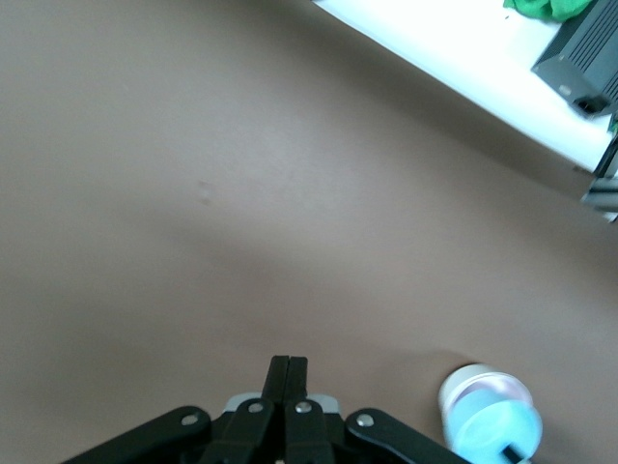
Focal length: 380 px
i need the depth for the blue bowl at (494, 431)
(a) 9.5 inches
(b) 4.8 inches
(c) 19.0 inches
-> c
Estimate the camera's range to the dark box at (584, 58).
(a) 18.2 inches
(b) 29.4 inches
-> a
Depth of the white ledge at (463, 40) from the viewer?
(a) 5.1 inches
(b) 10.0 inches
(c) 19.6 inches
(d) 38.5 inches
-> c
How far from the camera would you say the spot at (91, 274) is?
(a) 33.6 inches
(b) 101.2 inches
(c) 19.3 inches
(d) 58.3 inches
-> c
